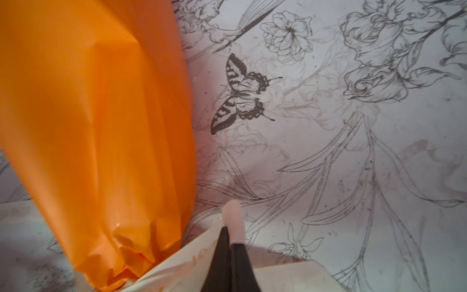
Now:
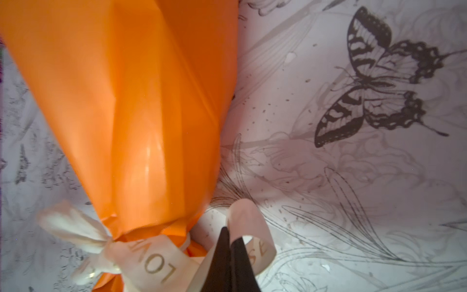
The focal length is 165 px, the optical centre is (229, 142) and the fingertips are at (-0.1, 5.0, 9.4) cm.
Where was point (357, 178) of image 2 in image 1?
[235, 151]
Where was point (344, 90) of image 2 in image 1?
[226, 98]
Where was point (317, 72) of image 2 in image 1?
[211, 87]
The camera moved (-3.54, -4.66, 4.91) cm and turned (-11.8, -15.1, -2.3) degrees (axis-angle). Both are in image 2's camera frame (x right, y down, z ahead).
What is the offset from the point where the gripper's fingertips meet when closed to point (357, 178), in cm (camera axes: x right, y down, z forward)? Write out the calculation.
Same point in image 1: (235, 151)
Lens distortion: small
With the camera's turn undone = (235, 151) rotated by (11.8, 15.1, 2.3) degrees = (281, 117)
Shift in x = 281 - 357 = -76 px
Pixels from centre = 281 - 229 = 52 px
Depth = (focal length * move right - pixels from centre * move ahead) / shift = (165 * (-3.54) - 52 * 4.91) / (-76) = (-584.1 - 255.32) / (-76) = -839.42 / (-76) = 11.0 cm
Right of the camera = (x - centre x) * depth / focal length = (357 - 229) * 11.0 / 165 = 8.5 cm
Down from the camera = (y - centre y) * depth / focal length = (178 - 142) * 11.0 / 165 = 2.4 cm
From the fingertips = (right, down, depth) - fingertips = (8.5, 2.4, 11.0) - (-0.1, 5.0, 9.4) = (8.6, -2.6, 1.6) cm
Between the fingers? no
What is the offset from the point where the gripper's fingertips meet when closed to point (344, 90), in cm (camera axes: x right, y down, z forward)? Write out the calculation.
Same point in image 1: (226, 98)
Lens distortion: small
With the camera's turn undone = (226, 98) rotated by (11.8, 15.1, 2.3) degrees = (275, 57)
Shift in x = 275 - 344 = -69 px
Pixels from centre = 275 - 229 = 46 px
Depth = (focal length * move right - pixels from centre * move ahead) / shift = (165 * (-3.54) - 46 * 4.91) / (-69) = (-584.1 - 225.86) / (-69) = -809.96 / (-69) = 11.7 cm
Right of the camera ~ 8.2 cm
Down from the camera ~ -3.4 cm
From the fingertips = (right, down, depth) - fingertips = (8.2, -3.4, 11.7) - (-0.1, 5.0, 9.4) = (8.3, -8.4, 2.3) cm
Between the fingers? no
